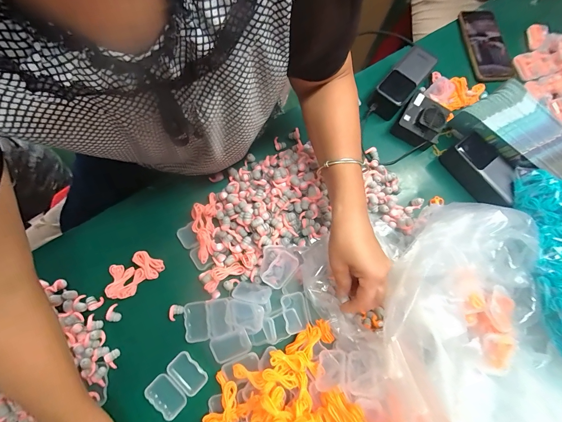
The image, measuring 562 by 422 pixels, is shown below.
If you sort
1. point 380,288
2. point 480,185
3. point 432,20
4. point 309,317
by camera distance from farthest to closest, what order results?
1. point 432,20
2. point 480,185
3. point 309,317
4. point 380,288

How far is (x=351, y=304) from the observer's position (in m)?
0.332

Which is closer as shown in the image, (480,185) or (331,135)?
(331,135)

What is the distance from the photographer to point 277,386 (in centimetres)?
35.8

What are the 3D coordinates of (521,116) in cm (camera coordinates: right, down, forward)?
(38.0, -14.9, 43.7)

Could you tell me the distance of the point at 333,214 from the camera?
327mm

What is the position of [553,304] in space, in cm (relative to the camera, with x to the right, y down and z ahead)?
(35.5, 12.2, 36.1)

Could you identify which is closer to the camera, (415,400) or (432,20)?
(415,400)

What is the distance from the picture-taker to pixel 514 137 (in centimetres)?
42.8

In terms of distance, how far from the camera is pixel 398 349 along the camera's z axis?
27.9 cm

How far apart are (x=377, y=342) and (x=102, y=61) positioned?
0.407 meters

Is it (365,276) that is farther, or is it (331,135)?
(331,135)

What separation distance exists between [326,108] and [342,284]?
0.707 ft

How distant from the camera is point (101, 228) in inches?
17.45

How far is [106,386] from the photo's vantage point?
391mm

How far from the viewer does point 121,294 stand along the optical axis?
1.351ft

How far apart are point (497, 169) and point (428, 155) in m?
0.105

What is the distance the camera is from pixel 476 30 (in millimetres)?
566

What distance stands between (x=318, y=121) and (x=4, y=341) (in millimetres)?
398

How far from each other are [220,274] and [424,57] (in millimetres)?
507

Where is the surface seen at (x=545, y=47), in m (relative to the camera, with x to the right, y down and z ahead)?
(0.521, -0.321, 0.546)

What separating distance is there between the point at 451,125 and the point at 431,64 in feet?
0.368

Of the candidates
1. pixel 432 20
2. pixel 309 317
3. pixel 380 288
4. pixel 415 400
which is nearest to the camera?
pixel 415 400
